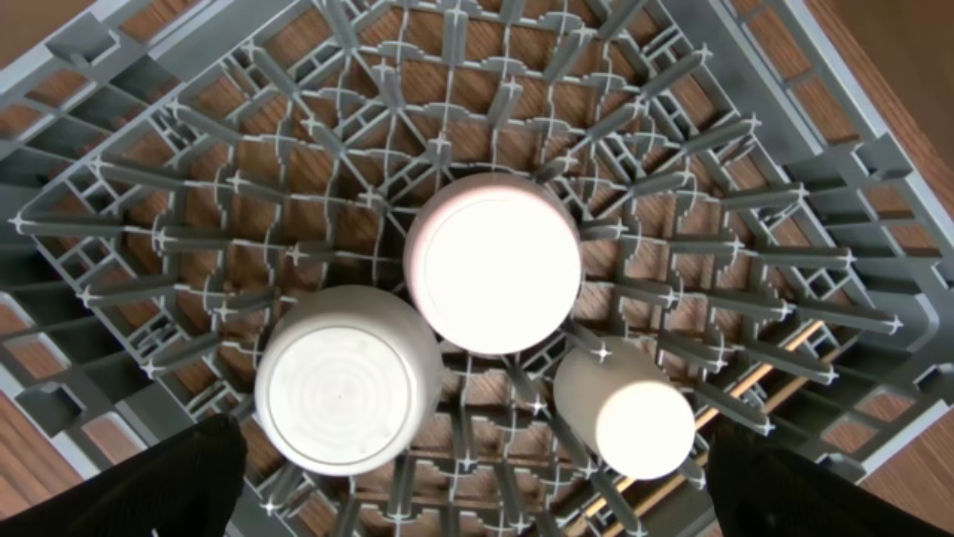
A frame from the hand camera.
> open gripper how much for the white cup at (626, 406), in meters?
Probably around 0.062 meters.
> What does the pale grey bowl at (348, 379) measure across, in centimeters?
Close to 10.3 centimeters.
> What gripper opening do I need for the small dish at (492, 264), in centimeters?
Around 10.4 centimeters across.
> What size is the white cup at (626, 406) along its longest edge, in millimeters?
Around 100 millimeters long.
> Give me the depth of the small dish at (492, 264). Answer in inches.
That's 10.9 inches.
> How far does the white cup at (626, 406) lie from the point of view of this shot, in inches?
10.7 inches or so.
